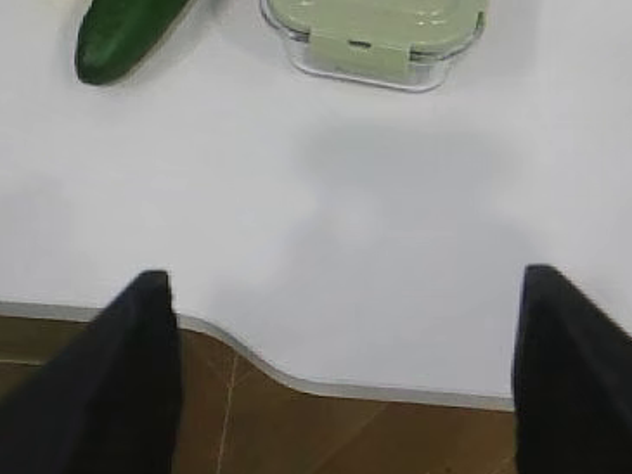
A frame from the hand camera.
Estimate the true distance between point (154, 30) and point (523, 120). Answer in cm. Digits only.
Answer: 18.4
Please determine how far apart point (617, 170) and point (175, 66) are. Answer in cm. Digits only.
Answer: 22.0
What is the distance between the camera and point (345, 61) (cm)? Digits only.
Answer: 38.7
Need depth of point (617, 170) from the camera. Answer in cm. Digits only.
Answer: 39.3
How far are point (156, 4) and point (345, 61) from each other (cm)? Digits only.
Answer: 9.7
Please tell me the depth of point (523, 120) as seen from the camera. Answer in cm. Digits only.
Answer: 40.7
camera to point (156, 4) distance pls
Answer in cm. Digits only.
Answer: 40.4
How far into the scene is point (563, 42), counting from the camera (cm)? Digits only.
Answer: 42.9
